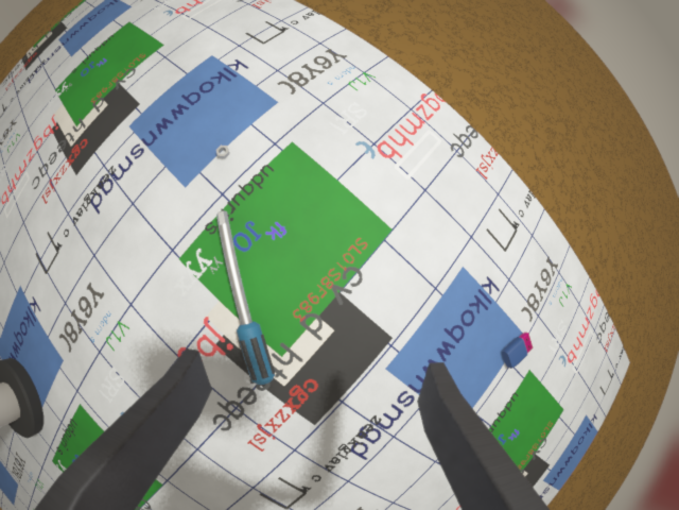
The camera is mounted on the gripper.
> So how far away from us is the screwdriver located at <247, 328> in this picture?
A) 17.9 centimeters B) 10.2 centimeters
A
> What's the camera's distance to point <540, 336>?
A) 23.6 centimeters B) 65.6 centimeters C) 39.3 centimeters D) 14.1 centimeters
A
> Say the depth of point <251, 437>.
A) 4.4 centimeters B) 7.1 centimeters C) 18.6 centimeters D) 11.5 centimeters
C
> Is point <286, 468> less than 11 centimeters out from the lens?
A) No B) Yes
A
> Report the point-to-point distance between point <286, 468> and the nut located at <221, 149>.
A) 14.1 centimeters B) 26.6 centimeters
B
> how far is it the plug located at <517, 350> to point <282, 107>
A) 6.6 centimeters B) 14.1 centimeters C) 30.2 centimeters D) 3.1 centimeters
C
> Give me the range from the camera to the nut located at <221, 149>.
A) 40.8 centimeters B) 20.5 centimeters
B
